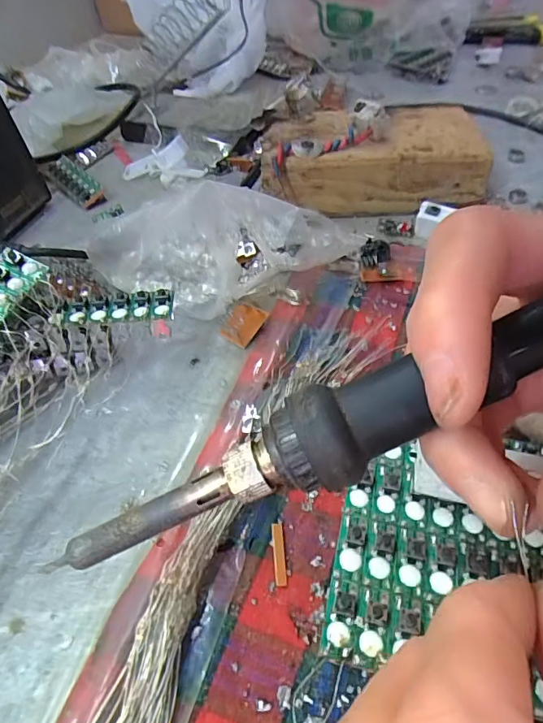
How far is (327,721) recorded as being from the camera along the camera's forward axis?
13.9 cm

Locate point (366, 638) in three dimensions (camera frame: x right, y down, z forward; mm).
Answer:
(28, 81, 141)

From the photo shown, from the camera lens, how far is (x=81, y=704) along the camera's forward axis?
14.1 cm

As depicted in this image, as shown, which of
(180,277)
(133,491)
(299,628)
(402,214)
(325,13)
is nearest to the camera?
(299,628)

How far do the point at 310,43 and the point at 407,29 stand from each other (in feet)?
0.33

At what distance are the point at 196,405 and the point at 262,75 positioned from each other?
432 millimetres

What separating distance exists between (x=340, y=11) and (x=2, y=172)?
0.35m

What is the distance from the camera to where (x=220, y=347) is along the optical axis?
0.25 metres

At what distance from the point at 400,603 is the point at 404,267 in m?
0.19

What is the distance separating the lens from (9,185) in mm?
314

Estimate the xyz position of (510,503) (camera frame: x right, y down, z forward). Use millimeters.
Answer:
(47, 28, 96)

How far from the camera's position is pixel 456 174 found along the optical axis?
30.6 centimetres

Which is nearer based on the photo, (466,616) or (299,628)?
(466,616)

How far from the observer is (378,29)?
49.2 centimetres

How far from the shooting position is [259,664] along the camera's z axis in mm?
149

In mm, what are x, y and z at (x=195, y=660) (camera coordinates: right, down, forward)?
(-24, 94, 150)

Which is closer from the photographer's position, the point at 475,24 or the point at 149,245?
the point at 149,245

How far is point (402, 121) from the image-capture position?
33.6 cm

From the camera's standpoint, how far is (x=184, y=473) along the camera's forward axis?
198 mm

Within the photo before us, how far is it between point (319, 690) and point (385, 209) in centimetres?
27.6

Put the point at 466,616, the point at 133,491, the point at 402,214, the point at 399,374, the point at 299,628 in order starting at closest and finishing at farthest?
the point at 466,616 < the point at 399,374 < the point at 299,628 < the point at 133,491 < the point at 402,214

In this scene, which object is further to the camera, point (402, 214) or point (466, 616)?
point (402, 214)

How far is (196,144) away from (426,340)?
35.8 centimetres
